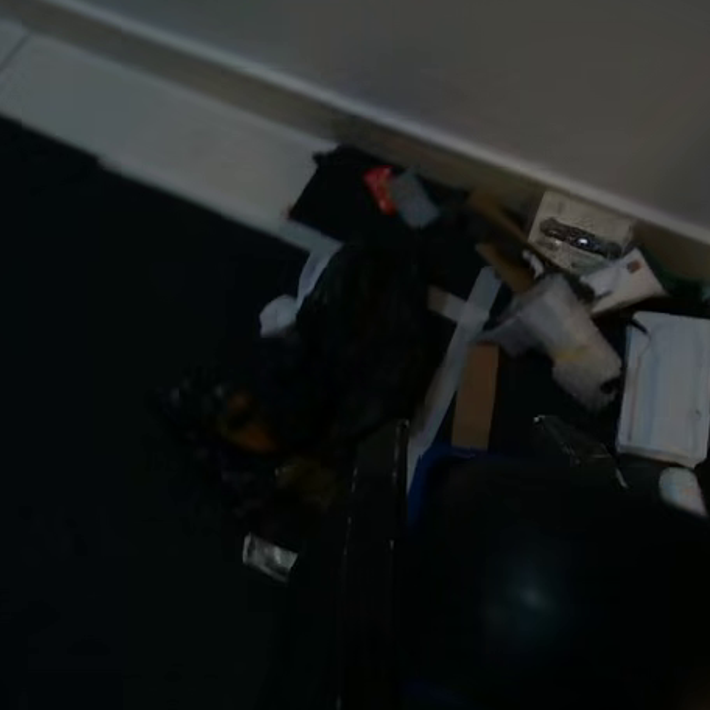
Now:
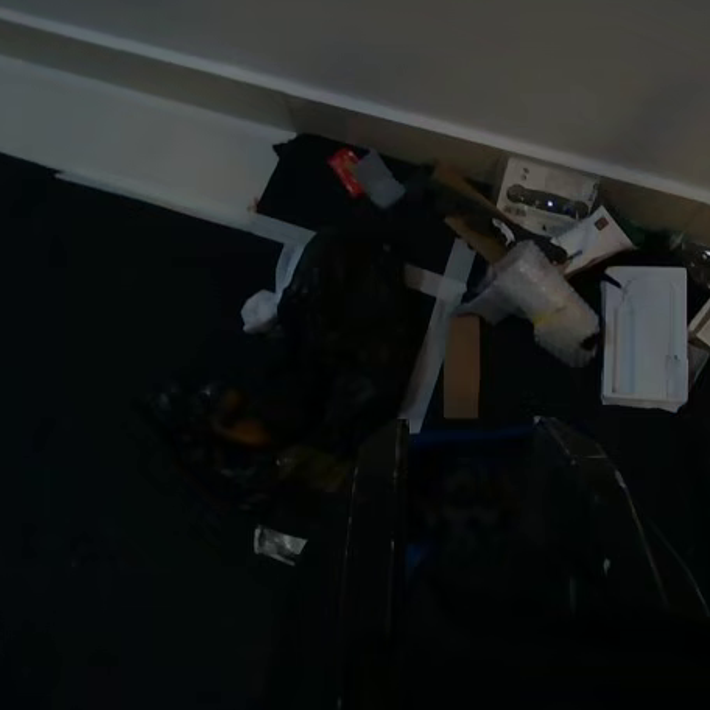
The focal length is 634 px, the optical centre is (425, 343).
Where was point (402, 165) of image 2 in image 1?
[438, 188]
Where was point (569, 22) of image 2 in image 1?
[621, 58]
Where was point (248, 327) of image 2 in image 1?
[265, 331]
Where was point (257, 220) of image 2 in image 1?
[287, 226]
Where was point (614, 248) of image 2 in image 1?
[644, 292]
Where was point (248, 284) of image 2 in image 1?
[270, 288]
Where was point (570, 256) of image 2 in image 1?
[598, 295]
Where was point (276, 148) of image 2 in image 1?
[315, 157]
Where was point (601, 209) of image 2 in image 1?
[635, 252]
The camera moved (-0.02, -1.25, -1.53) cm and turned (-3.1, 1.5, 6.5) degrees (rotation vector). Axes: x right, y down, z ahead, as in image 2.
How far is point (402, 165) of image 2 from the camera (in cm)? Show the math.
In image 1: (438, 188)
Lens distortion: small
Without the rotation = (438, 188) rotated by (3.1, -1.5, -6.5) degrees = (402, 152)
Shift in y = 152 − 165 = -13 px
Pixels from centre = 152 − 343 = -191 px
Depth = (focal length × move down − pixels from centre × move ahead) / shift = (634 × (-1.25) − (-191) × (-1.53)) / (-13) = (-792.5 − 292.23) / (-13) = -1084.73 / (-13) = 83.4 cm
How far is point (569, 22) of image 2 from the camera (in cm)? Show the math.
In image 1: (621, 58)
Lens distortion: small
Without the rotation = (621, 58) rotated by (3.1, -1.5, -6.5) degrees = (572, -2)
Shift in y = -2 − 22 = -24 px
Pixels from centre = -2 − 343 = -345 px
Depth = (focal length × move down − pixels from centre × move ahead) / shift = (634 × (-1.25) − (-345) × (-1.53)) / (-24) = (-792.5 − 527.85) / (-24) = -1320.35 / (-24) = 55.0 cm
